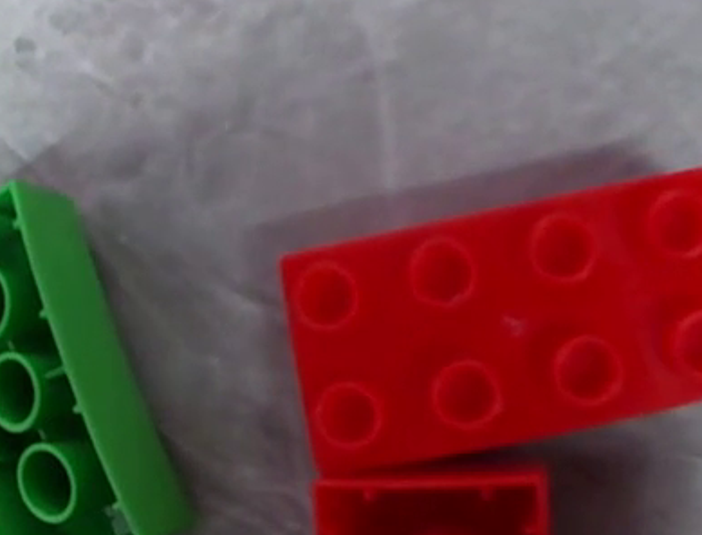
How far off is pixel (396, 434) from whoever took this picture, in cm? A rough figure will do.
10 cm or so.
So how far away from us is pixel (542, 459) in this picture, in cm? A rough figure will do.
Roughly 12 cm.
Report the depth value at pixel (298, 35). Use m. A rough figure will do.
That's 0.13 m.
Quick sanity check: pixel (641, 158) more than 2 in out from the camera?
yes
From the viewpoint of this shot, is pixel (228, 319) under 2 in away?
no
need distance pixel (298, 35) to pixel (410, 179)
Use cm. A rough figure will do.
It comes to 3 cm.
